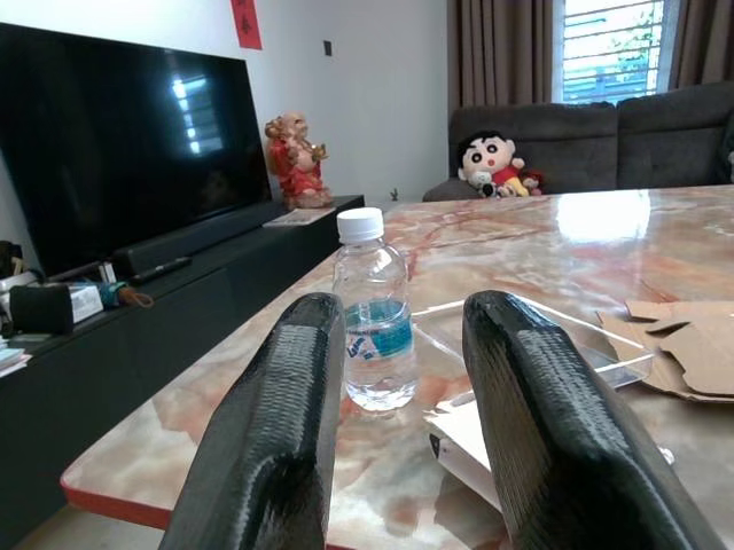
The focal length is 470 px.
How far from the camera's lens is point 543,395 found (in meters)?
0.061

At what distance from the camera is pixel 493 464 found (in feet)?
0.272

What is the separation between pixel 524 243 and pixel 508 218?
16.4 cm

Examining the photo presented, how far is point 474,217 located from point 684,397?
598 millimetres

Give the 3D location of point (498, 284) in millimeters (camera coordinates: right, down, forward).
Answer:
(142, 14, 523)

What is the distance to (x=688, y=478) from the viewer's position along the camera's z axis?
0.782 ft

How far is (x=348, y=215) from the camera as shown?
306mm

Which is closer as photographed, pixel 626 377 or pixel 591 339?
pixel 626 377

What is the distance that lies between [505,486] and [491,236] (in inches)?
26.48

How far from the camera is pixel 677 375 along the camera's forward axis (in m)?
0.314

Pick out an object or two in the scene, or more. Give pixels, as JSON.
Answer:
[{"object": "water bottle", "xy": [376, 315]}]

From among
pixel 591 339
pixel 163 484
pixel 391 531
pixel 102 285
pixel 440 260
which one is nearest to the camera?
pixel 391 531

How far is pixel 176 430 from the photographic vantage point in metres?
0.342

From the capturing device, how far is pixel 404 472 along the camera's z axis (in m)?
0.272

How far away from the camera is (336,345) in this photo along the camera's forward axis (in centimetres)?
8.1

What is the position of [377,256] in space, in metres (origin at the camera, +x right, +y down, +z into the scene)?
(0.003, -0.011, 0.304)

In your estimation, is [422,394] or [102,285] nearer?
[422,394]

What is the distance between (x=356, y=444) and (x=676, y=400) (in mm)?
210
